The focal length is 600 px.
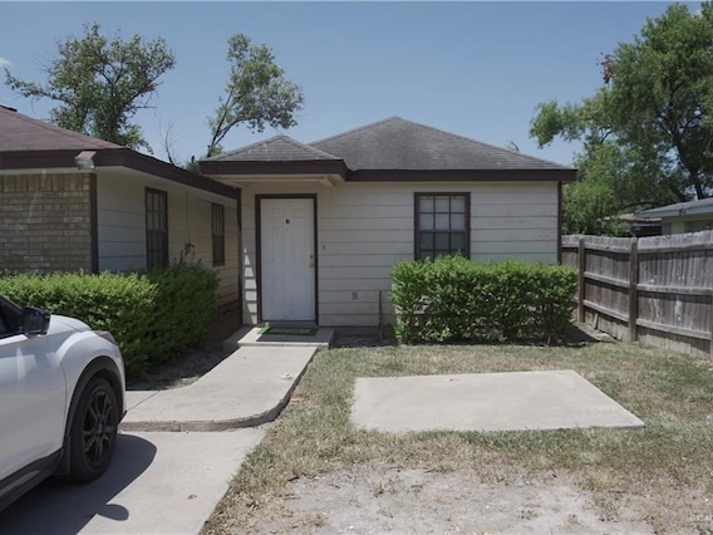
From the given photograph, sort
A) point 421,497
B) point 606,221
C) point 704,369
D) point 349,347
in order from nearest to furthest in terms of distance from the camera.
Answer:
point 421,497 < point 704,369 < point 349,347 < point 606,221

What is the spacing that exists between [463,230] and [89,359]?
7596mm

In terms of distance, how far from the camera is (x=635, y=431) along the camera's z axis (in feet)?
16.4

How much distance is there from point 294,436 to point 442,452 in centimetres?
127

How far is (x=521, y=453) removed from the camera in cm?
456

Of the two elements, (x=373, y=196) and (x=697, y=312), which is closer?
(x=697, y=312)

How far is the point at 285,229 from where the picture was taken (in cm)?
1066

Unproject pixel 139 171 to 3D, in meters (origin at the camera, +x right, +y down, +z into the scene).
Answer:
(-2.82, -1.25, 7.78)

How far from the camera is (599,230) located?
2352 centimetres

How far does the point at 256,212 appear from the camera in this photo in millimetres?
10527

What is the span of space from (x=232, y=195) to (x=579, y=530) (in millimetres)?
10784

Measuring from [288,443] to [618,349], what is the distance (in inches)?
232

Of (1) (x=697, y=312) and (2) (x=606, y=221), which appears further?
(2) (x=606, y=221)

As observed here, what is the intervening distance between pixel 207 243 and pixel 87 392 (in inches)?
371

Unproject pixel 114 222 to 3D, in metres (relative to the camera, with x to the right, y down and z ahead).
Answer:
(-3.33, -0.61, 8.25)

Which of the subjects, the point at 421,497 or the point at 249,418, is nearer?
the point at 421,497

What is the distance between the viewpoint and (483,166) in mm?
10252

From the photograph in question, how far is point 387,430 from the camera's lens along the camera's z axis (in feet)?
16.8

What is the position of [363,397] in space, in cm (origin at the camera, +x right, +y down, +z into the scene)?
(7, 135, 621)

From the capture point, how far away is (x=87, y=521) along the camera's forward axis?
360 cm

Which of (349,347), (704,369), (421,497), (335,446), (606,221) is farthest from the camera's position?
(606,221)

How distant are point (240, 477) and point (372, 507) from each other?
1018 mm

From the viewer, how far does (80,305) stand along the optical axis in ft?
21.9
